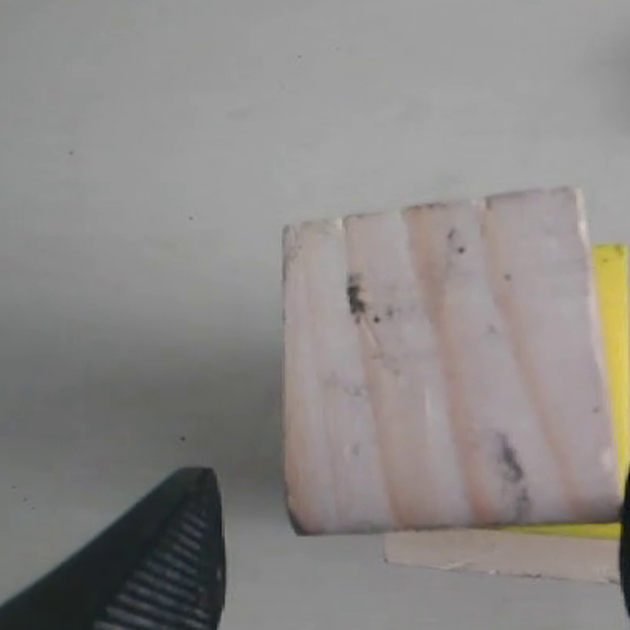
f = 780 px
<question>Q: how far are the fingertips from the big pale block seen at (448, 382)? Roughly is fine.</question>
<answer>approximately 2 cm</answer>
